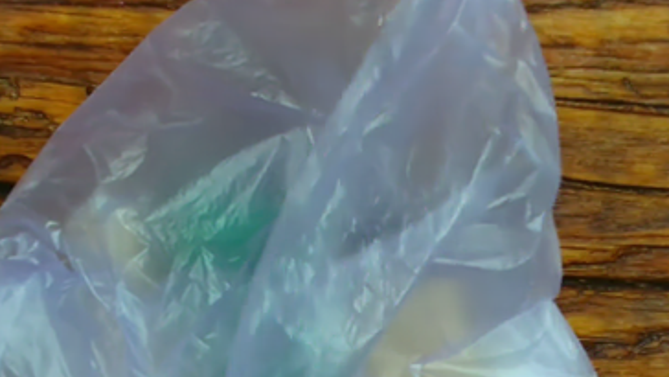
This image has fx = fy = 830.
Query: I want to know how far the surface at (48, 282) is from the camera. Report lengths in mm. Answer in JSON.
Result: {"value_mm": 308}
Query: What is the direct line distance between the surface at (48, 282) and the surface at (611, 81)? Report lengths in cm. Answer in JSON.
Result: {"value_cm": 30.1}
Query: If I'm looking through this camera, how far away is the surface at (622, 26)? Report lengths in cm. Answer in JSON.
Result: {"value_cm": 44.6}
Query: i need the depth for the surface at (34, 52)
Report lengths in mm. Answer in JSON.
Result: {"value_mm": 432}
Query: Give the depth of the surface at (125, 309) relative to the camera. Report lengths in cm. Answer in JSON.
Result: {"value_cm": 30.2}
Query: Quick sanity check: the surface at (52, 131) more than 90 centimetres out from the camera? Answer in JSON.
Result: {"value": false}
